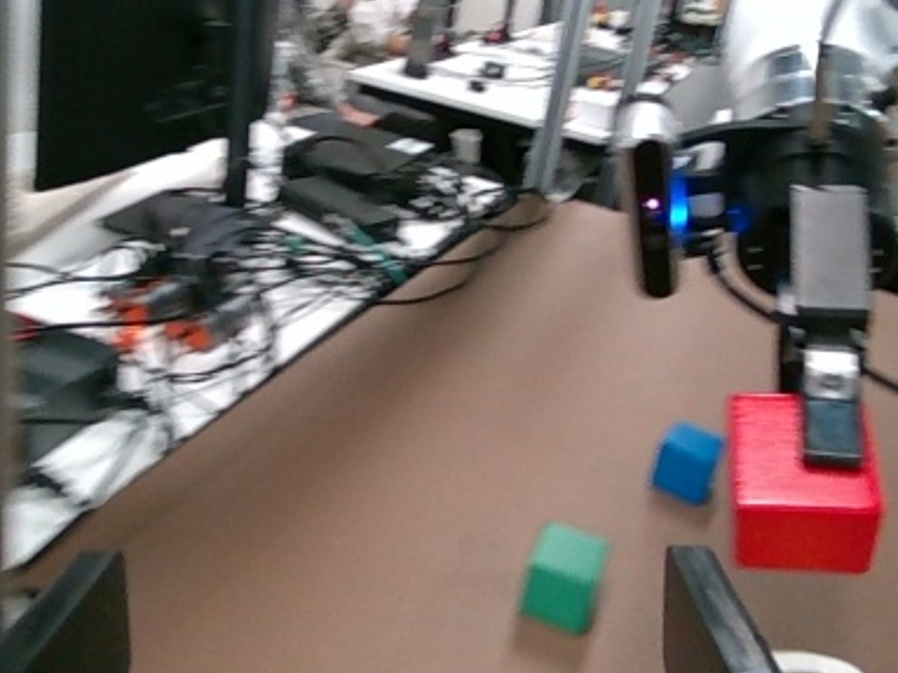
Quick one: depth of the red block located at <805, 517>? Reply in plain English.
It's 34.5 centimetres away.
Looking at the image, does the red block located at <805, 517> sit to the right of the end effector?
yes
